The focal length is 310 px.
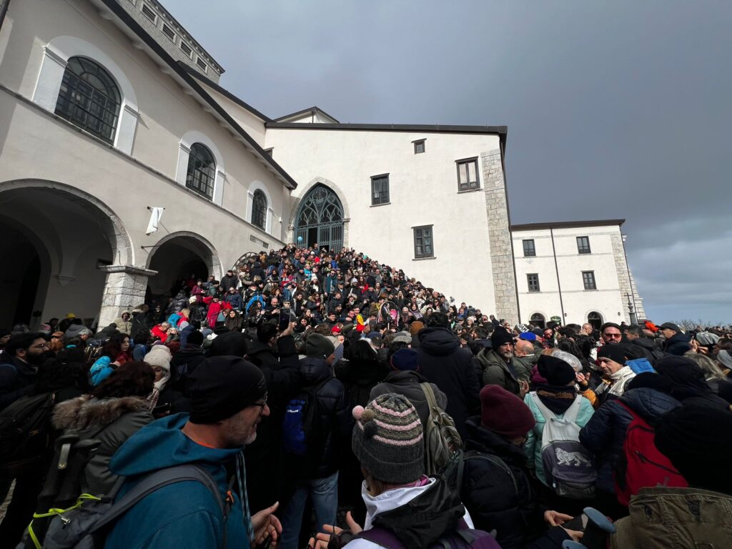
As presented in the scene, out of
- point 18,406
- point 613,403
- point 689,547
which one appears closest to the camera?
point 689,547

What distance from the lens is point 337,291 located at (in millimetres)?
11656

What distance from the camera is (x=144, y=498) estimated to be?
0.94m

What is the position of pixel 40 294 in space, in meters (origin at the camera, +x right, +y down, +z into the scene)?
(-12.42, 0.78, 11.74)

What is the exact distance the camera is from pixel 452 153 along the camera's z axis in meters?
17.3

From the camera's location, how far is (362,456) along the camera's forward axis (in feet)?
4.20

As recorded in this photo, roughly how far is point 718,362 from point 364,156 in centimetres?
1822

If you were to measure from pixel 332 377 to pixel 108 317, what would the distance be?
384 inches

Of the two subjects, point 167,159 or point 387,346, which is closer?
point 387,346

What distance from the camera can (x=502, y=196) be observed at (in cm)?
1565

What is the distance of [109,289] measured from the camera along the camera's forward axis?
31.5 feet

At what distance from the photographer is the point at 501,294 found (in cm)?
1496

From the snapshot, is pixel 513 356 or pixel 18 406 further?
pixel 513 356

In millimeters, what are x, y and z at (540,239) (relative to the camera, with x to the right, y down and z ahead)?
(16870, -3415, 29703)

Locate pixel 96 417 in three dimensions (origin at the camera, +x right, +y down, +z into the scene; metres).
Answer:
(-1.67, 0.89, 1.91)

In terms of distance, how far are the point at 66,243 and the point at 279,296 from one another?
27.2 ft

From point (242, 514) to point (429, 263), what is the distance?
16.2 metres

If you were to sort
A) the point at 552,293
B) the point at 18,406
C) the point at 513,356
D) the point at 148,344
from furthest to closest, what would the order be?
the point at 552,293, the point at 148,344, the point at 513,356, the point at 18,406

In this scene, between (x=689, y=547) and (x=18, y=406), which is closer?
(x=689, y=547)

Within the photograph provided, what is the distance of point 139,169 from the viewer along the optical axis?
407 inches

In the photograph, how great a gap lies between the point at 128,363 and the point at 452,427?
8.11 feet

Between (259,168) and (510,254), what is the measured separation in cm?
1400

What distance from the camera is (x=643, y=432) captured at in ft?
5.94
